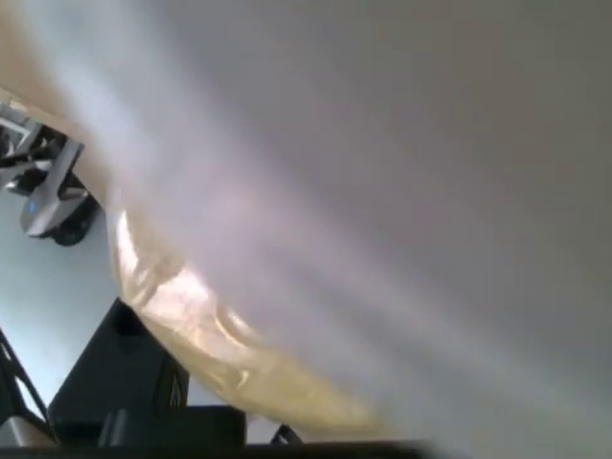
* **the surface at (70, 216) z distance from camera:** 163 cm
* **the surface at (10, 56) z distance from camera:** 52 cm
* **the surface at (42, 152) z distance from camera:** 164 cm
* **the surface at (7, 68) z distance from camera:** 52 cm
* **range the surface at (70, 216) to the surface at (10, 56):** 126 cm
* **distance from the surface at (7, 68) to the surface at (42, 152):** 133 cm
